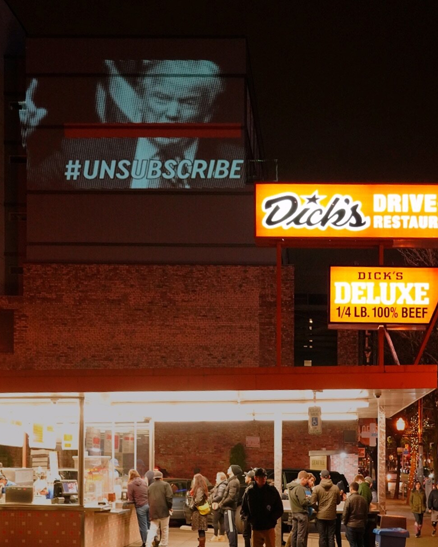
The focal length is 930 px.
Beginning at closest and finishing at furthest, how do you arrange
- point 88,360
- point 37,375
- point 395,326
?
point 37,375 < point 395,326 < point 88,360

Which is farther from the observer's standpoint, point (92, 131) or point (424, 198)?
point (92, 131)

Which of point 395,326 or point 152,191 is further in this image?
point 152,191

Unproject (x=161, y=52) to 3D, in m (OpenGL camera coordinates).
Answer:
(-2.53, 9.71, -40.42)

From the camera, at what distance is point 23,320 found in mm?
39369

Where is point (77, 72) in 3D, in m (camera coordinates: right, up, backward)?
(-6.23, 8.83, -40.44)

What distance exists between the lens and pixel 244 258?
39606mm

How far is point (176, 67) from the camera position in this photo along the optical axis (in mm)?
40257

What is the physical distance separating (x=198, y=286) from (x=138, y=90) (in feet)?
29.4

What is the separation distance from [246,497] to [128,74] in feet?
95.0

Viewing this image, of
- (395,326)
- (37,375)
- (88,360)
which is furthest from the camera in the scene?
(88,360)

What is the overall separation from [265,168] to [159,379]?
109 ft

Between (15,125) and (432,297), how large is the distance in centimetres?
2651

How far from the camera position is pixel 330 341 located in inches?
2112

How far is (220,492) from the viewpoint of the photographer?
19.2 metres

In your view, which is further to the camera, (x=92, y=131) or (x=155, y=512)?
(x=92, y=131)

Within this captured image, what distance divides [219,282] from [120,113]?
847cm

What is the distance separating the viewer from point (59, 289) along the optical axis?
130 feet

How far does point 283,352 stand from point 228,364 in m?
2.42

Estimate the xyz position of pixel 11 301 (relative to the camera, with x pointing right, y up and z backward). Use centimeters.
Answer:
(-881, -118, -3943)

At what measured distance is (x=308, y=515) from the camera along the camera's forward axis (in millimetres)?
18818

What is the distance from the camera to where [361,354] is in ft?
125

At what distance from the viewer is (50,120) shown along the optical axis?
40208 millimetres
